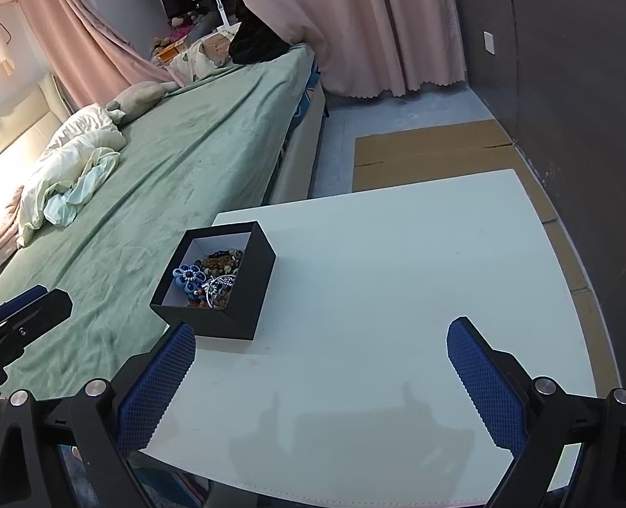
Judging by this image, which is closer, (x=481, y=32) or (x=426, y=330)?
(x=426, y=330)

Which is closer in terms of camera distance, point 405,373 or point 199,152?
point 405,373

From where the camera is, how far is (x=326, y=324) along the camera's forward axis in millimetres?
304

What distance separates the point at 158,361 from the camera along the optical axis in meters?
0.083

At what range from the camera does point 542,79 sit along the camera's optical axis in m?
0.650

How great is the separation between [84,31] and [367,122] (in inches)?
79.09

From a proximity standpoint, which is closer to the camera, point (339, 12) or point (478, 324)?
point (478, 324)

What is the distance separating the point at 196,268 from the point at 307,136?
0.897 meters

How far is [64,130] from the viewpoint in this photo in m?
1.059

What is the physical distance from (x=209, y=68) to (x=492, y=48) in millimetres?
1525

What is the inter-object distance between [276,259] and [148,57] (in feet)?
7.172

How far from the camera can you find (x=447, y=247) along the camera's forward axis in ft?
1.033

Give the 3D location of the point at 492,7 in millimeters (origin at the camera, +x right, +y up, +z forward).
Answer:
(683, 920, 776)

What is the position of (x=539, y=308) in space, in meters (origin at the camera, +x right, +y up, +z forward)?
(0.203, -0.053, 0.230)

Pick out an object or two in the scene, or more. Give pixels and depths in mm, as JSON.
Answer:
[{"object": "box", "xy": [242, 294], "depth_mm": 305}]

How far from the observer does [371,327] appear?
286mm

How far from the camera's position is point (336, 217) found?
40.2 centimetres

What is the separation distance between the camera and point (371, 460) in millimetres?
203
